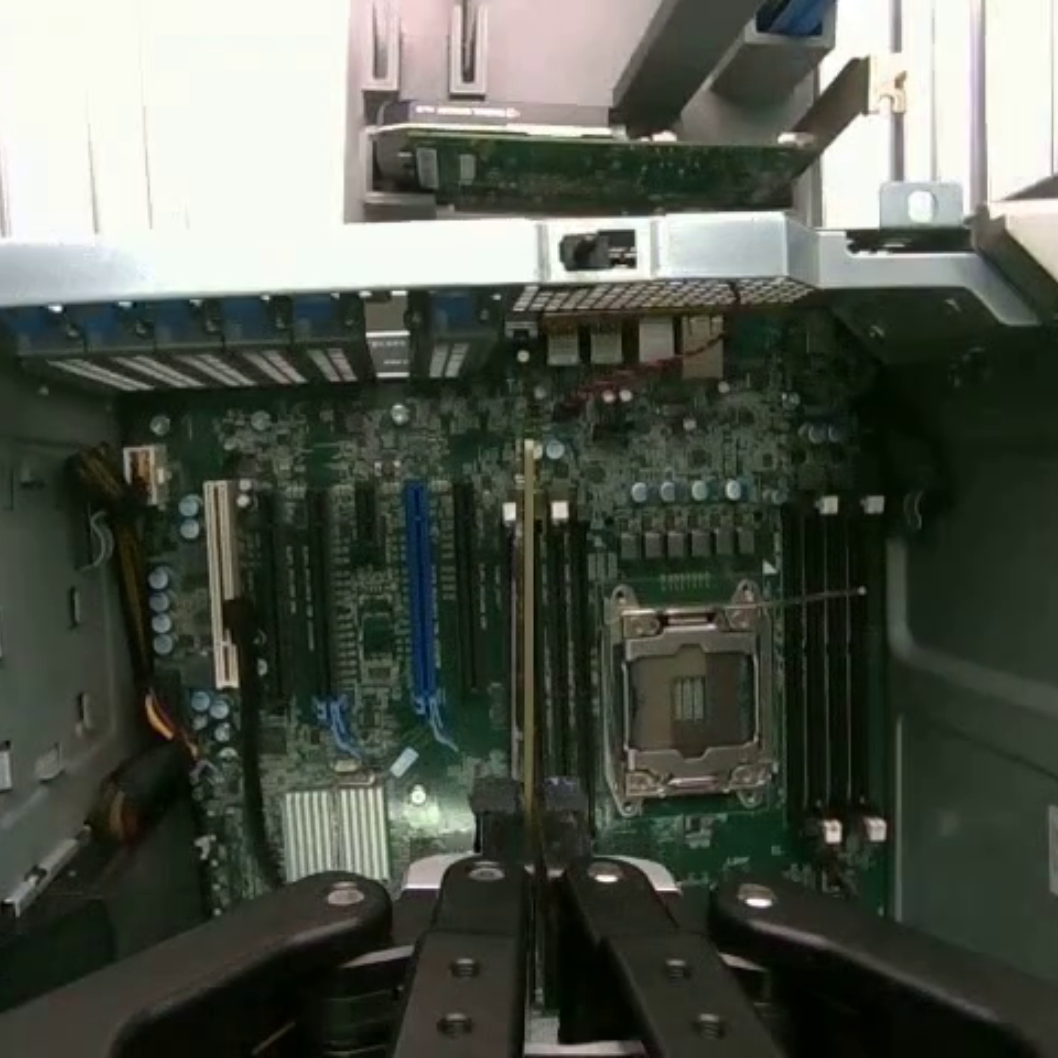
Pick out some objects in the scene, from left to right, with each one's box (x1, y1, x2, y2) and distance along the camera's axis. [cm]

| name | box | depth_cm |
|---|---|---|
| green motherboard | [126, 313, 888, 913] | 37.9 |
| black memory slot | [256, 494, 291, 710] | 36.7 |
| black memory slot | [306, 489, 335, 697] | 36.5 |
| blue expansion slot | [403, 481, 456, 749] | 36.9 |
| black memory slot | [452, 481, 485, 694] | 37.5 |
| black memory slot | [542, 522, 573, 776] | 37.6 |
| black memory slot | [569, 520, 597, 835] | 37.7 |
| silver CPU socket | [604, 582, 778, 813] | 38.0 |
| black memory slot | [780, 509, 813, 822] | 38.3 |
| black memory slot | [800, 511, 831, 809] | 38.4 |
| black memory slot | [822, 511, 855, 811] | 37.9 |
| black memory slot | [849, 511, 882, 809] | 38.2 |

